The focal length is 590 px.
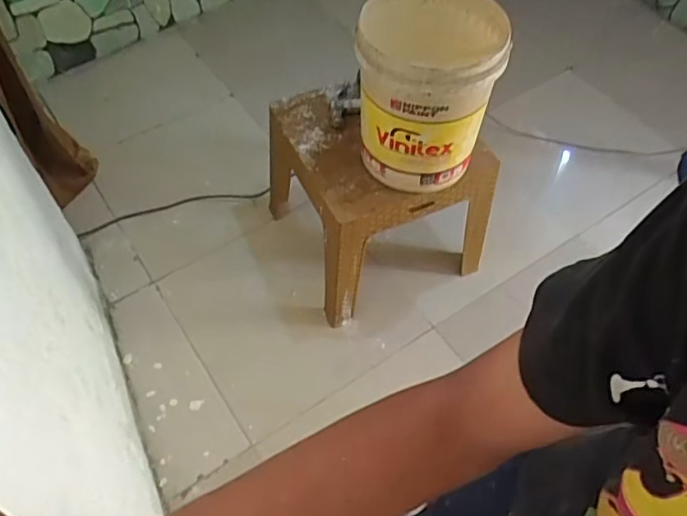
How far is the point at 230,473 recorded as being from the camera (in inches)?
58.11

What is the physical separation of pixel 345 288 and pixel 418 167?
443 millimetres

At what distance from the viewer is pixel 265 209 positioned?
1858mm

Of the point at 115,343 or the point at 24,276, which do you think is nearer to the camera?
the point at 24,276

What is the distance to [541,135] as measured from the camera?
218.6 centimetres

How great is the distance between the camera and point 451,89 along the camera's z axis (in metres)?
1.121

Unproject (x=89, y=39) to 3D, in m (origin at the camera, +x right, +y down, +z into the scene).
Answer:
(-0.916, -0.789, 2.124)

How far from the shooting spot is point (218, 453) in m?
1.507

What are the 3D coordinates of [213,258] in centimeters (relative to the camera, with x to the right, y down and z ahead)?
(-38.1, 0.1, 172.7)

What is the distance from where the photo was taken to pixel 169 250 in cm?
184.6

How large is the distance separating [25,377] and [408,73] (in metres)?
0.814

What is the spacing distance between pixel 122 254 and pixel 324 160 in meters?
0.762

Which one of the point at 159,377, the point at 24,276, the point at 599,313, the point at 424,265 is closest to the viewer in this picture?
the point at 599,313

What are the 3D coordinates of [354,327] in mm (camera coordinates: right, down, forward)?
(32, 199, 1693)

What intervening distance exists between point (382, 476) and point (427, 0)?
3.496 feet

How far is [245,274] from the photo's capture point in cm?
169.5

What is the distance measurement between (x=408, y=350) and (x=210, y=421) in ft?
1.837

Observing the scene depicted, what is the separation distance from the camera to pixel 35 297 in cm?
106.5

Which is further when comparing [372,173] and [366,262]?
[366,262]

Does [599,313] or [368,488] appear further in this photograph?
[368,488]

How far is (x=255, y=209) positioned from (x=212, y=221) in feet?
0.500

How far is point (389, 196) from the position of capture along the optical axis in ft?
4.587

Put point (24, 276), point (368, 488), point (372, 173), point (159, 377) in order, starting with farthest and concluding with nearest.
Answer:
point (159, 377) → point (372, 173) → point (24, 276) → point (368, 488)
